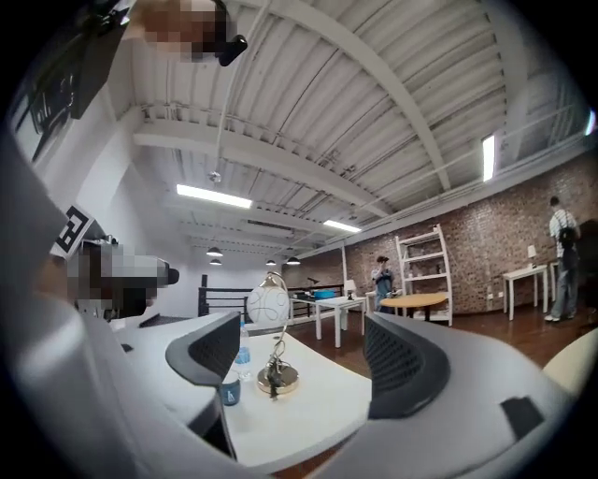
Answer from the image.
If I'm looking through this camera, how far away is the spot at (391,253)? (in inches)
151.2

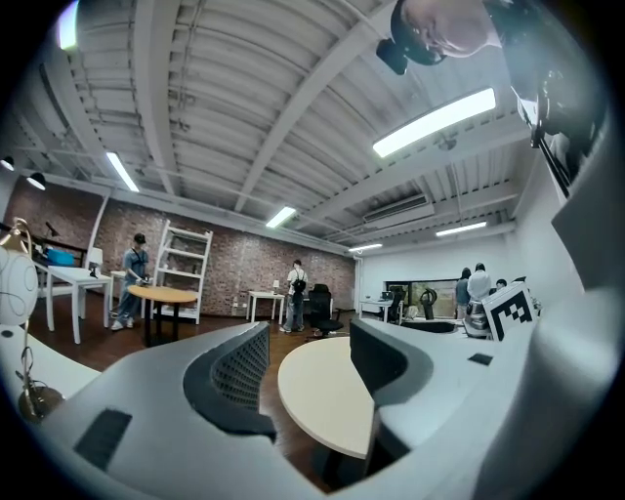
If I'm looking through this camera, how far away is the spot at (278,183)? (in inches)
113.2

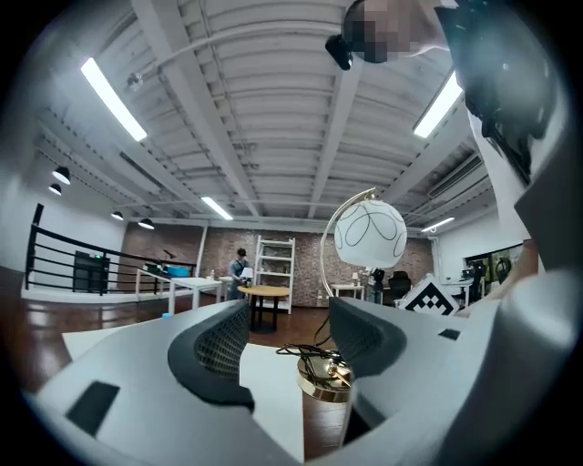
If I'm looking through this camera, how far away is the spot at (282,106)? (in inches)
56.0

